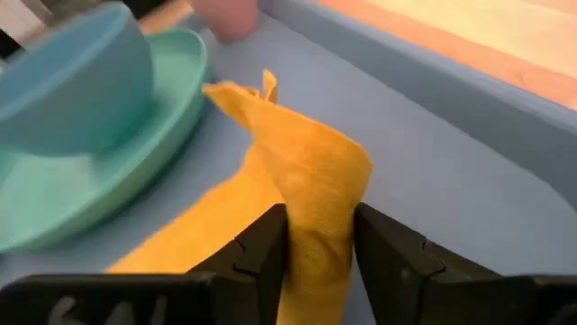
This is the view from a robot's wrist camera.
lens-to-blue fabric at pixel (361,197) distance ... blue fabric not found
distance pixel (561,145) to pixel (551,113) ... 14 millimetres
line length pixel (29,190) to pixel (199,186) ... 197 millimetres
